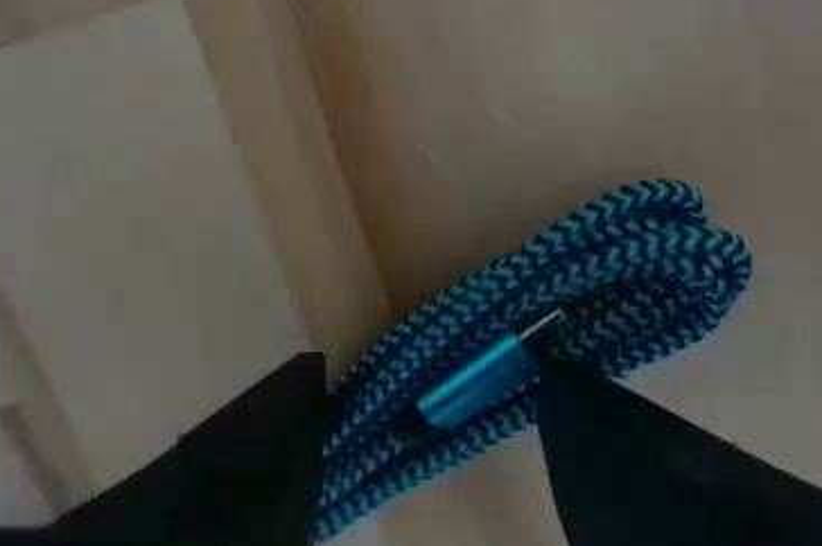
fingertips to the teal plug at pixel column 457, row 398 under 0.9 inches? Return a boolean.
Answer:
true
